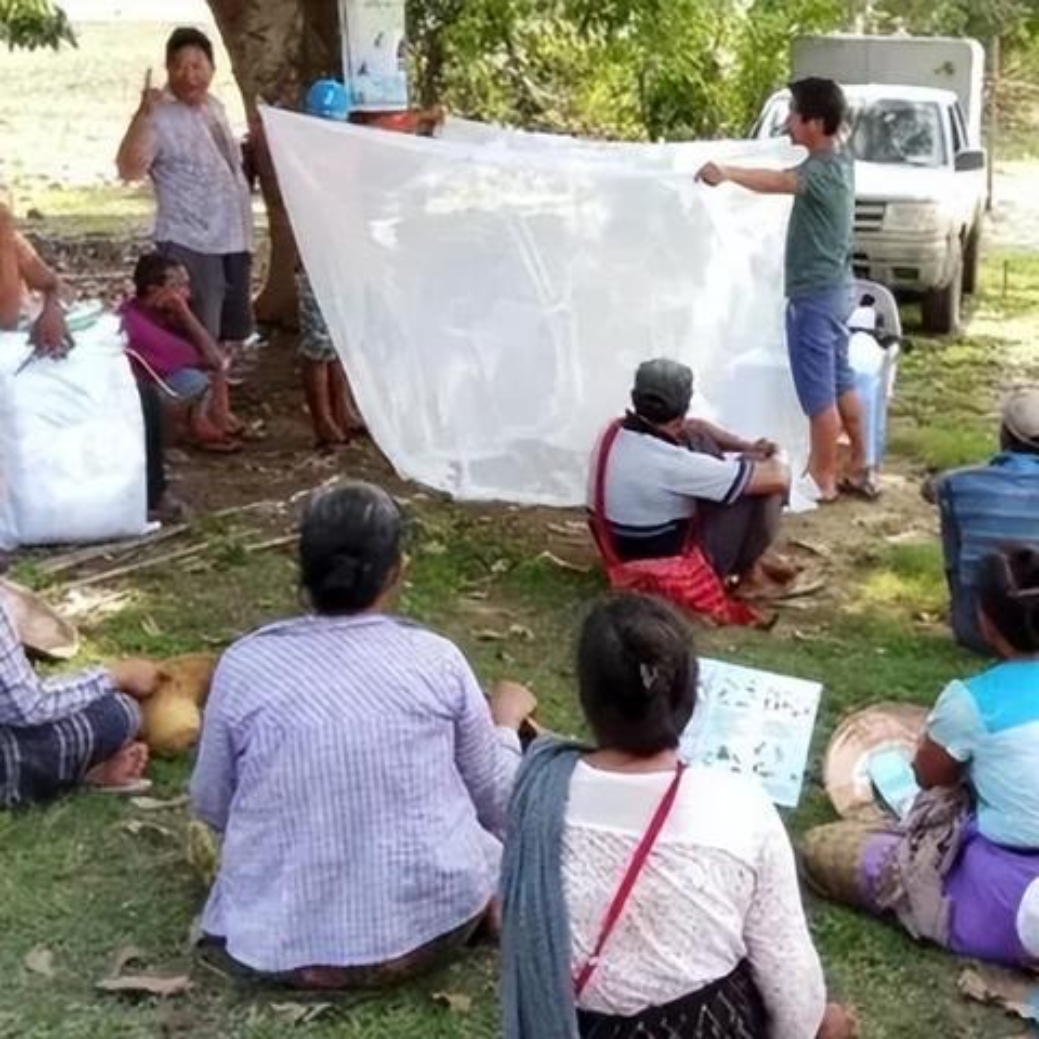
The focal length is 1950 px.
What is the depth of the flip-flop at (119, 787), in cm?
492.2
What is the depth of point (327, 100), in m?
7.816
